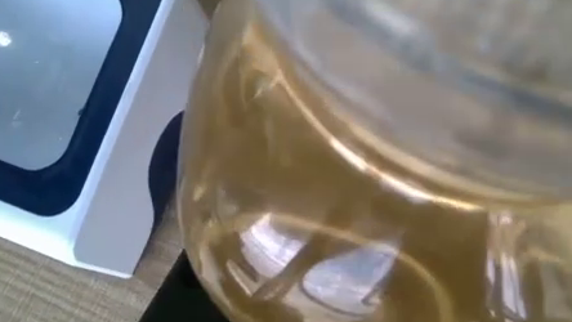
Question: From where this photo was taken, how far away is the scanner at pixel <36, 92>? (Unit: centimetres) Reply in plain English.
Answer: The distance from the camera to the scanner at pixel <36, 92> is 15 centimetres.

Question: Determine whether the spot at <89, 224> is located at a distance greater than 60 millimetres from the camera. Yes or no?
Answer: yes

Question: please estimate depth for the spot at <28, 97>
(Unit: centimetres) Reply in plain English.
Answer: The estimated depth of the spot at <28, 97> from the camera is 15 centimetres.

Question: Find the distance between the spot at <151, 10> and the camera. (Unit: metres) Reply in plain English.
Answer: The spot at <151, 10> has a depth from the camera of 0.15 metres.

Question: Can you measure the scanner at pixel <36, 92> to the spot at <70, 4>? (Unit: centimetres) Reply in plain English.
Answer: The 3D distance between the scanner at pixel <36, 92> and the spot at <70, 4> comes to 3 centimetres.

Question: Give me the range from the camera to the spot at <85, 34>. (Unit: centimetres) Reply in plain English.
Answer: From the lens, the spot at <85, 34> is about 15 centimetres away.

